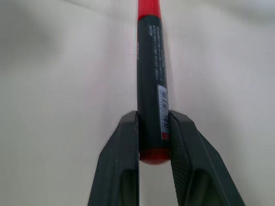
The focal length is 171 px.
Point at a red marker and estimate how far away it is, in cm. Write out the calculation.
Location: (151, 73)
Edges: (137, 82), (166, 81)
Size in pixels = √((166 - 137)² + (82 - 81)²) = 29 px
Actual size ≈ 1.6 cm
Depth = focal length × actual size / size in pixels = 171 × 1.6 / 29 = 9.4 cm
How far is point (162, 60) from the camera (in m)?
0.10
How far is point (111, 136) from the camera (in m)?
0.07
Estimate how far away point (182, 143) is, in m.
0.07
